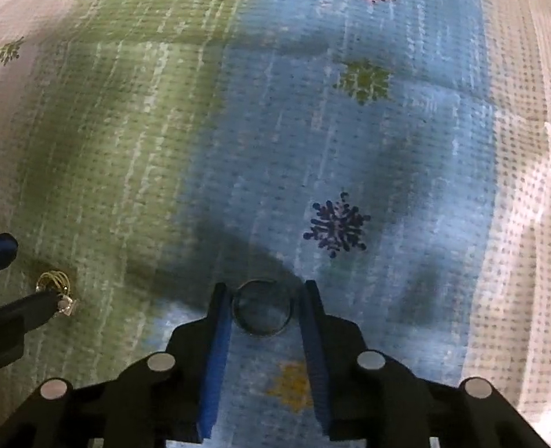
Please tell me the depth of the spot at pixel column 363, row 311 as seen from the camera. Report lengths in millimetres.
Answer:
118 millimetres
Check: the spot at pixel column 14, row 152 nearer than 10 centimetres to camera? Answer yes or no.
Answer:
no
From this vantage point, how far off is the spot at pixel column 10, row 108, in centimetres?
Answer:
14.0 centimetres
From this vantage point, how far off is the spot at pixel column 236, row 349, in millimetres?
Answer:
119 millimetres
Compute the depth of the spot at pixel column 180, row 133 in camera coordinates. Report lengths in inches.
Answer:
5.2 inches
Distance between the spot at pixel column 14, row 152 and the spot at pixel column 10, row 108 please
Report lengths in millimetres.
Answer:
28 millimetres
